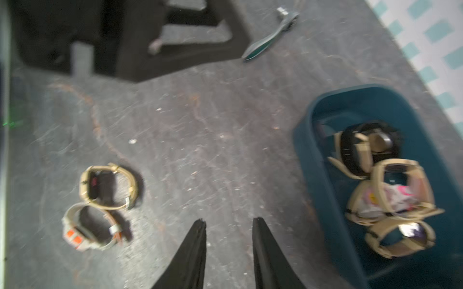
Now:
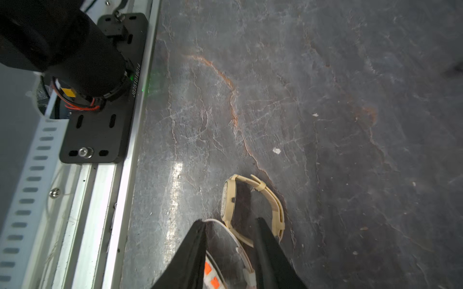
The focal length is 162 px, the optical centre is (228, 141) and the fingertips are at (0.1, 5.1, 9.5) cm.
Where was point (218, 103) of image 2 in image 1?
[82, 118]
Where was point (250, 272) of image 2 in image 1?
[112, 225]
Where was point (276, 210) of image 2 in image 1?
[128, 180]
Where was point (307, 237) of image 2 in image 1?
[159, 191]
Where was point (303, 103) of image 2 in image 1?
[150, 102]
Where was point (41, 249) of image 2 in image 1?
out of view
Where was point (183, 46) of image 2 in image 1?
[42, 77]
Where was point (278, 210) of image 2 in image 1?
[128, 180]
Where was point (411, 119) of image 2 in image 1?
[219, 97]
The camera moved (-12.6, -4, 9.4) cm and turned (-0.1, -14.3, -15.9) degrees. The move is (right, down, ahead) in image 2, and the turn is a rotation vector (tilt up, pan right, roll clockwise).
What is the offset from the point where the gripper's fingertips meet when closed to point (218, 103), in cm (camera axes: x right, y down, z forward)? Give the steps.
In image 1: (82, 118)
Lens distortion: small
Corrected for the turn = (82, 118) rotated by (0.1, 14.3, 15.9) degrees = (152, 93)
Parallax in x = 152 - 218 = -66 px
Pixels from centre = 152 - 228 = -76 px
Depth = (focal length * move right - pixels from centre * move ahead) / parallax = (162 * (-12.6) - (-76) * 9.4) / (-66) = (-2041.2 - (-714.4)) / (-66) = -1326.8 / (-66) = 20.1 cm
Right of the camera ≈ -1.2 cm
Down from the camera ≈ -4.3 cm
Offset = (right, down, depth) - fingertips = (-1.2, -4.3, 20.1) - (0.1, 5.1, 9.5) = (-1.3, -9.4, 10.6) cm
Would the fingertips close on that exact spot? no
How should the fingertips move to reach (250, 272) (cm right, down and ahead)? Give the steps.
In image 1: (112, 225)
Lens distortion: small
Corrected for the turn = (112, 225) rotated by (0.1, 14.3, 15.9) degrees = (150, 188)
Parallax in x = 150 - 250 = -100 px
Pixels from centre = 150 - 228 = -78 px
Depth = (focal length * move right - pixels from centre * move ahead) / parallax = (162 * (-12.6) - (-78) * 9.4) / (-100) = (-2041.2 - (-733.2)) / (-100) = -1308 / (-100) = 13.1 cm
Right of the camera ≈ 1.8 cm
Down from the camera ≈ 9.9 cm
Offset = (right, down, depth) - fingertips = (1.8, 9.9, 13.1) - (0.1, 5.1, 9.5) = (1.7, 4.8, 3.6) cm
Would the fingertips close on that exact spot? no
